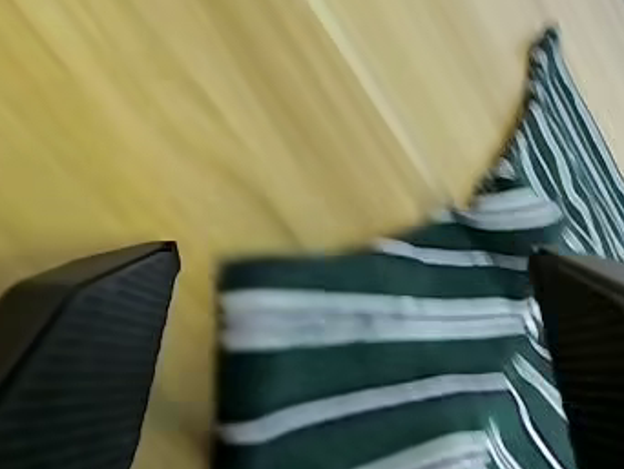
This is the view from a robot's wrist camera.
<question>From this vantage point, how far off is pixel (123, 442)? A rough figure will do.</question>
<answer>0.09 m</answer>
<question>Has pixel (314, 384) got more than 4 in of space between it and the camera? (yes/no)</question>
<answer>yes</answer>
